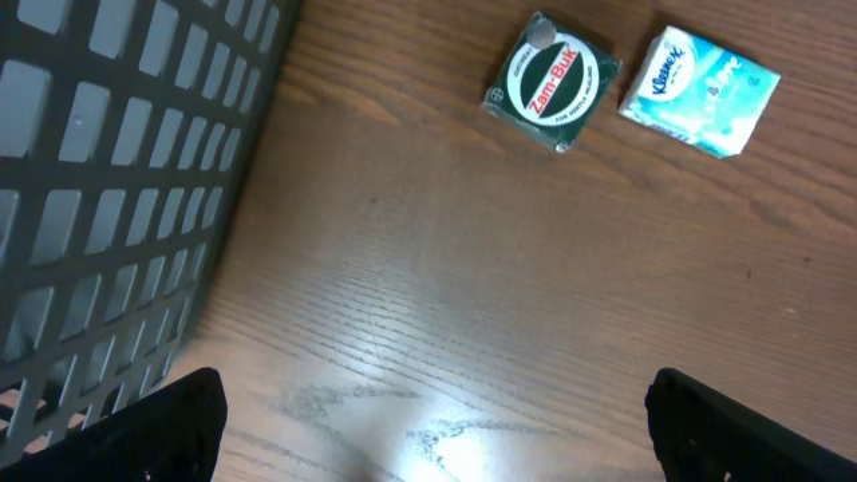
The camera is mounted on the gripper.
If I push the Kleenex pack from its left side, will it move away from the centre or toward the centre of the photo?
away from the centre

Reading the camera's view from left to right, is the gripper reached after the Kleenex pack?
no

